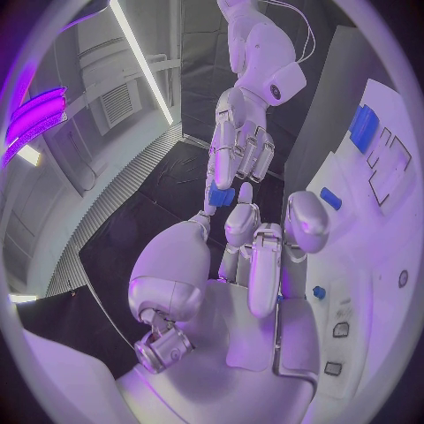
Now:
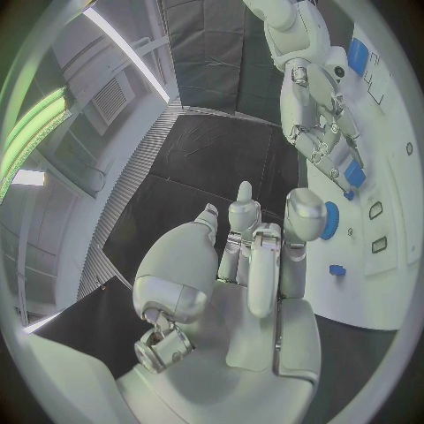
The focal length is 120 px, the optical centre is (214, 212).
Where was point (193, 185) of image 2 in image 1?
[178, 216]
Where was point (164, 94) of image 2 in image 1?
[169, 115]
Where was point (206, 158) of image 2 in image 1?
[195, 192]
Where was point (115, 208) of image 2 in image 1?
[99, 214]
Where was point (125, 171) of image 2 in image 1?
[116, 180]
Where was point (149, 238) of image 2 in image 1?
[126, 258]
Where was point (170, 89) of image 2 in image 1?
[175, 113]
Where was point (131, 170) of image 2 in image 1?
[122, 180]
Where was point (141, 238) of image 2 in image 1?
[118, 256]
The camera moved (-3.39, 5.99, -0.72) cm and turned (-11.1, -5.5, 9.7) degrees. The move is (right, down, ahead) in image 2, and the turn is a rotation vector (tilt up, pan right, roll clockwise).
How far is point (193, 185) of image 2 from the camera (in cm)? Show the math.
Match in image 1: (178, 216)
Lens distortion: too large to triangulate
Depth ≈ 87.6 cm
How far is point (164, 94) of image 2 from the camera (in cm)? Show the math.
Match in image 1: (169, 115)
Lens distortion: too large to triangulate
Depth ≈ 135.7 cm
